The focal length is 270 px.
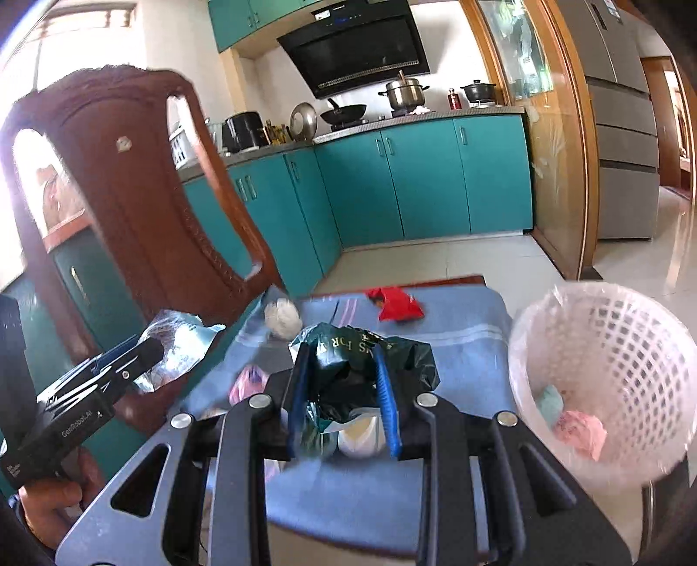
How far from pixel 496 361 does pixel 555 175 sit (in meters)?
1.191

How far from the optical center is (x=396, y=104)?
4.589 ft

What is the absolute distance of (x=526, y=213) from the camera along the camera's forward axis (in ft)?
4.289

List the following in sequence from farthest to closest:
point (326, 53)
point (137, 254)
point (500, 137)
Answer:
point (326, 53), point (500, 137), point (137, 254)

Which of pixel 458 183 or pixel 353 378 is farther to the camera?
pixel 458 183

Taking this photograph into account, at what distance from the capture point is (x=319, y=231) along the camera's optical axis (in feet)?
4.946

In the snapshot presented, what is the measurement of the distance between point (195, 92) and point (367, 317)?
1.862ft

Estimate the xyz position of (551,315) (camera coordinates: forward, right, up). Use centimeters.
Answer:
(25.2, 25.0, -3.9)

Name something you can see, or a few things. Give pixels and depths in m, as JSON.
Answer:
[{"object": "cushion", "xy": [471, 352], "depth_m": 0.293}, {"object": "dark green bag", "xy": [370, 365], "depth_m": 0.111}]

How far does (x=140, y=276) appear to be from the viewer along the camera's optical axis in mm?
283

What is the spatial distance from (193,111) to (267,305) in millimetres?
421

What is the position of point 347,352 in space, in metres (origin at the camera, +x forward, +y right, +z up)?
(0.111, 0.001, -0.029)

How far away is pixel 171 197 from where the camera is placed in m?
0.347

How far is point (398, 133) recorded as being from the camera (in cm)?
130.7

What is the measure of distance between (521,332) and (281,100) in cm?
225.4

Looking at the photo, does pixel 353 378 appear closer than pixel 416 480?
Yes

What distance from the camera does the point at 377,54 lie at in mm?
1301

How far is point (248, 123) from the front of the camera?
1.257 metres
